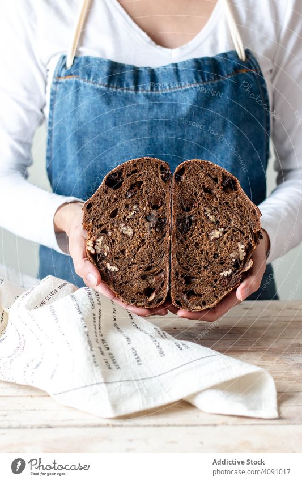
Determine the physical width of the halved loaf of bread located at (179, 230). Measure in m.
Roughly 0.220 meters.
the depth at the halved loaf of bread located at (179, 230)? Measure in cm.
It's roughly 96.4 centimeters from the lens.
